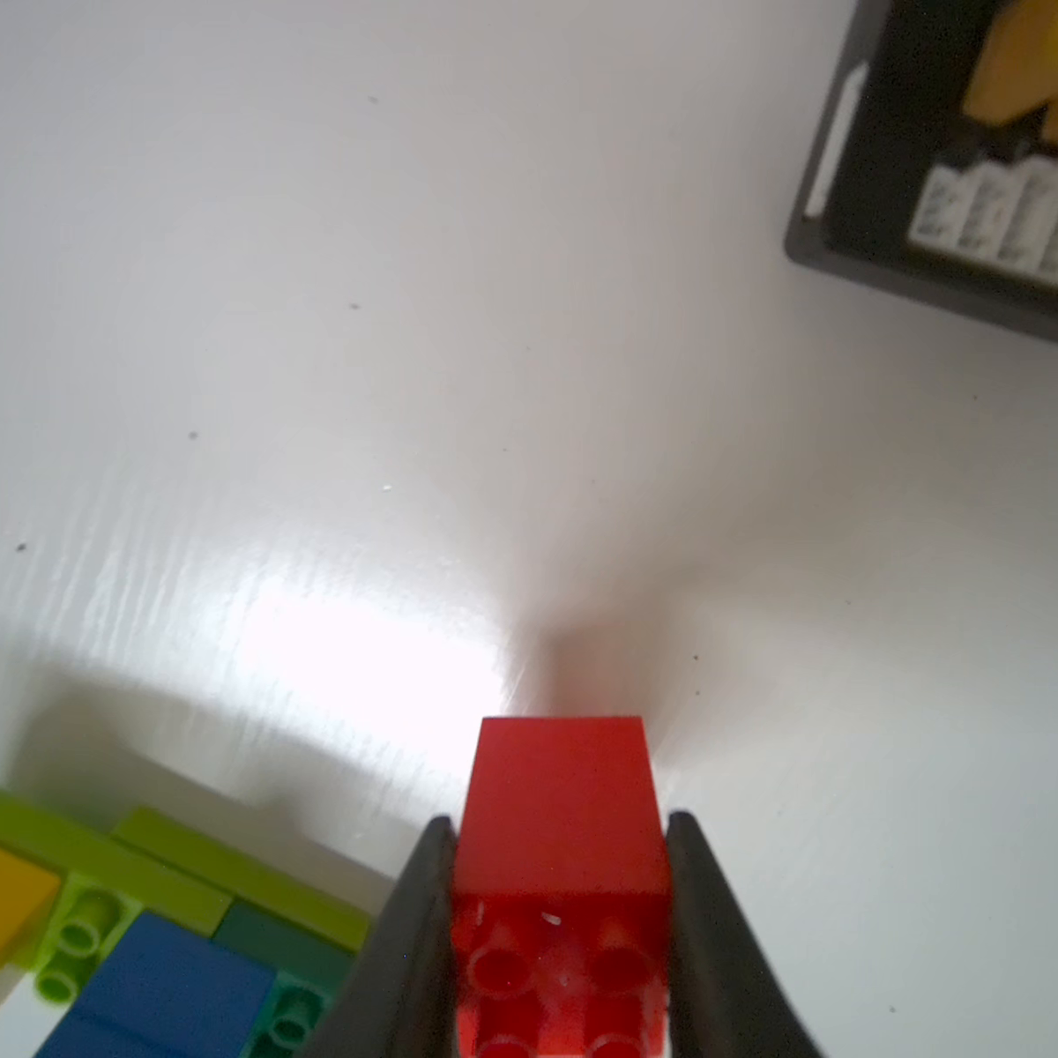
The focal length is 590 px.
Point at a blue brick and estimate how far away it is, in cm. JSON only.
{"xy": [173, 989], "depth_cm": 11.6}
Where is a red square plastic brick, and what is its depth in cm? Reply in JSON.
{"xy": [561, 868], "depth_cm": 8.2}
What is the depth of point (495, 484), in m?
0.12
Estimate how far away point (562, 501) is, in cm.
12.1
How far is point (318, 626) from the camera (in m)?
0.13
